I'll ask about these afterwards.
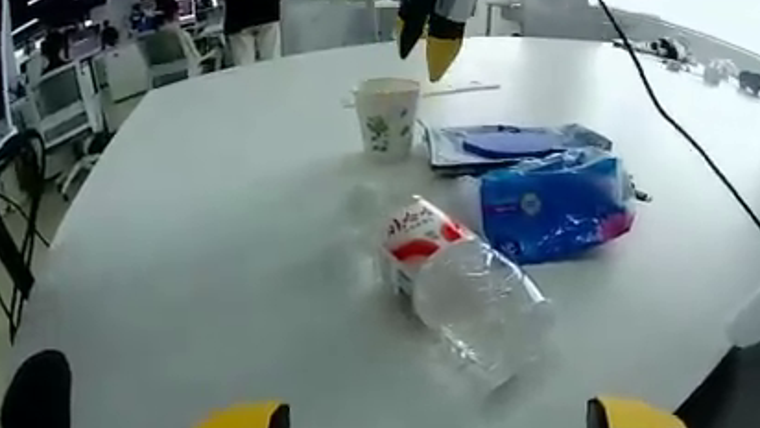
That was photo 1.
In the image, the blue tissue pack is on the right.
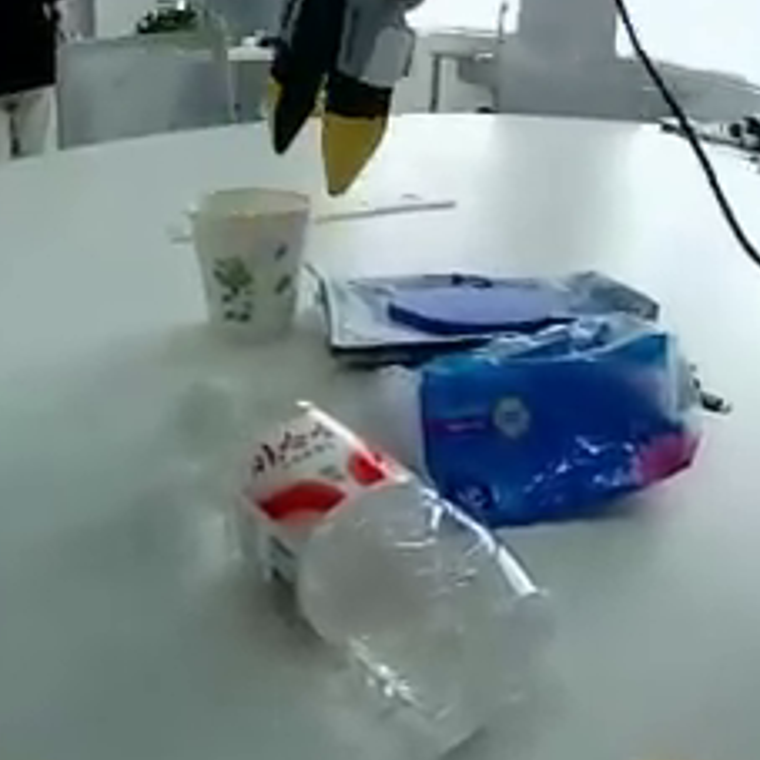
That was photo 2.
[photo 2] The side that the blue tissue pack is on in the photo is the right.
